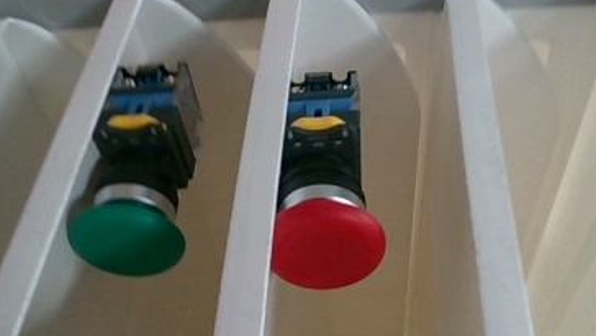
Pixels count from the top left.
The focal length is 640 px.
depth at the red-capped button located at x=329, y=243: 18.7 centimeters.
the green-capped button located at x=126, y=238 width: 3.6 centimeters.
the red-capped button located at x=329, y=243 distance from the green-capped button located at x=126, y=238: 6.6 centimeters.
